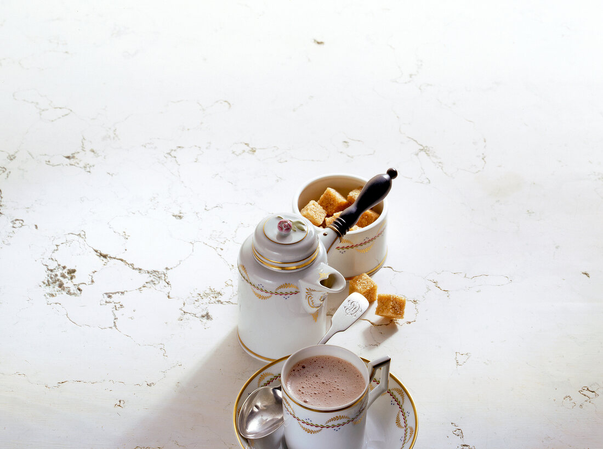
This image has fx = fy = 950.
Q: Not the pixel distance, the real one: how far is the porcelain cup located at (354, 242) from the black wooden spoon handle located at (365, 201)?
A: 5.7 centimeters
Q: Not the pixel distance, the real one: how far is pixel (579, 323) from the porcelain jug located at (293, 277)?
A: 25.7 centimeters
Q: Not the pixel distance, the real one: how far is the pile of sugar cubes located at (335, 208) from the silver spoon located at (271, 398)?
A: 18.9 centimeters
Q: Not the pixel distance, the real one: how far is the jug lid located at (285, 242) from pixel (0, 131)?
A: 44.4 centimeters
